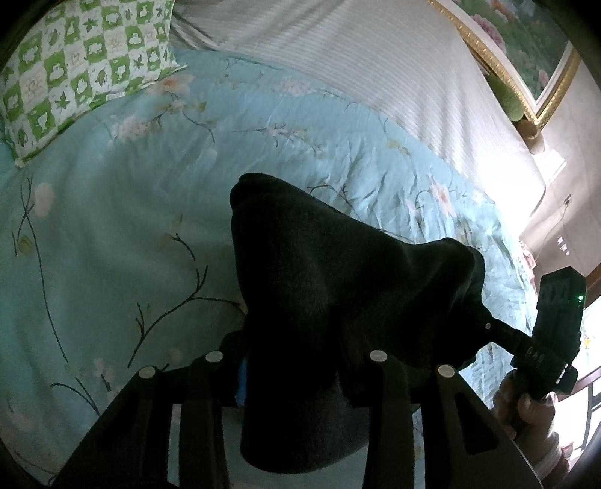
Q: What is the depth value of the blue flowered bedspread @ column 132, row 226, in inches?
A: 6.2 in.
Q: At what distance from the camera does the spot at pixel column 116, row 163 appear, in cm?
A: 17.3 cm.
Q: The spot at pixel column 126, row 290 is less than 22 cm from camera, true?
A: Yes.
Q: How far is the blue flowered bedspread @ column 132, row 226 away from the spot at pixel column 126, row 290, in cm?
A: 5.7 cm.
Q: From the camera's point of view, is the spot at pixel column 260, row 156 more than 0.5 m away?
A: No.
